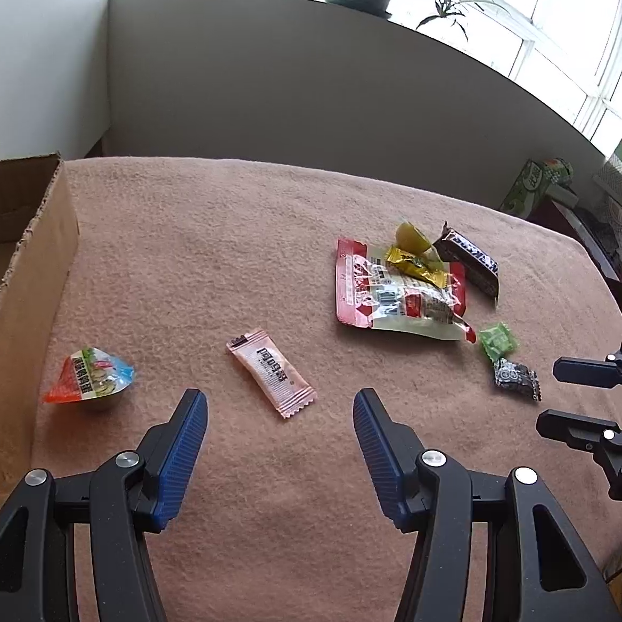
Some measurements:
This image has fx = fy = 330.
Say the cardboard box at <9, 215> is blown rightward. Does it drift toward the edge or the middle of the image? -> The middle
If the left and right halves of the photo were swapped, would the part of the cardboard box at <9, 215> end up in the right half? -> Yes
